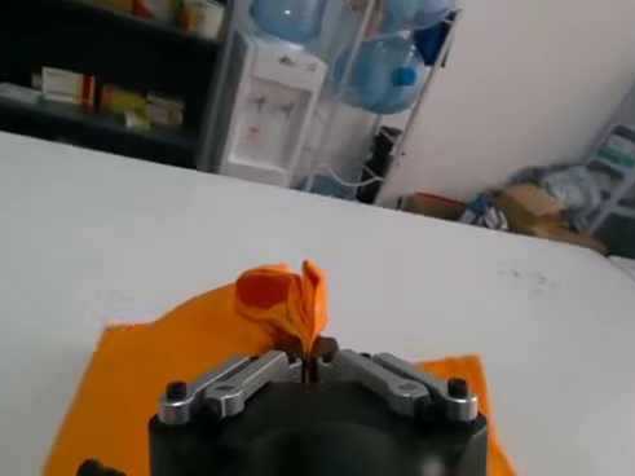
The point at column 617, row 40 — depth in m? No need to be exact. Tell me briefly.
2.2 m or so.

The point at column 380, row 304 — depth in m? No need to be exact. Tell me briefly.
0.5 m or so.

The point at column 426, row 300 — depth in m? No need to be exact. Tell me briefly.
0.5 m or so.

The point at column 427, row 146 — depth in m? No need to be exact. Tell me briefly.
2.3 m or so.

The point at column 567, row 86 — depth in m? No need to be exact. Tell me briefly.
2.3 m or so.

